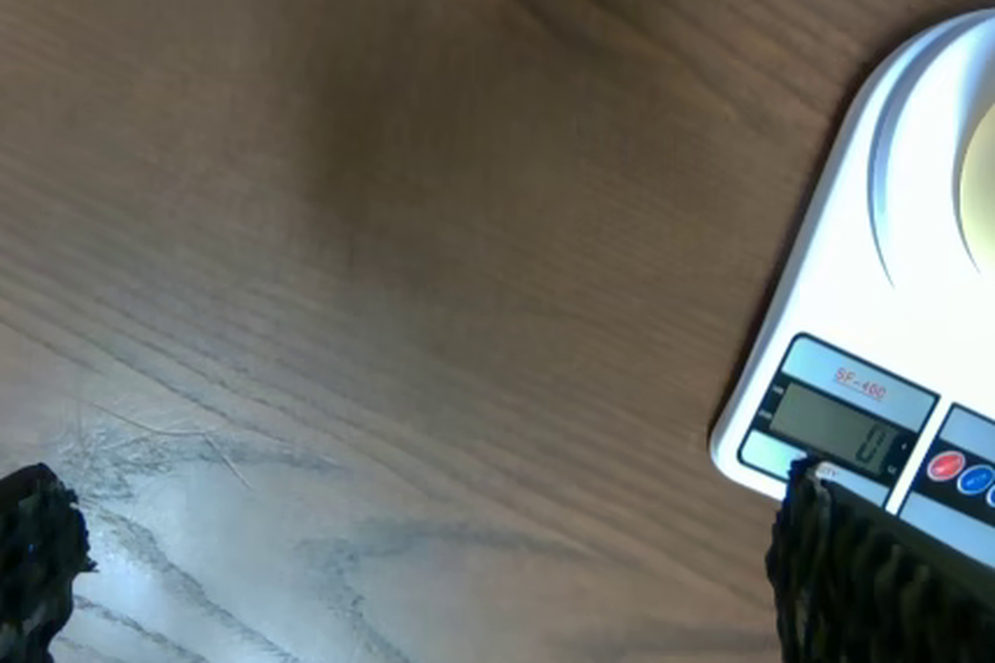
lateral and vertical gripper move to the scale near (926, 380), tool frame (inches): 7.5 right, then 3.8 down
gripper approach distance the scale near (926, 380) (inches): 6.7
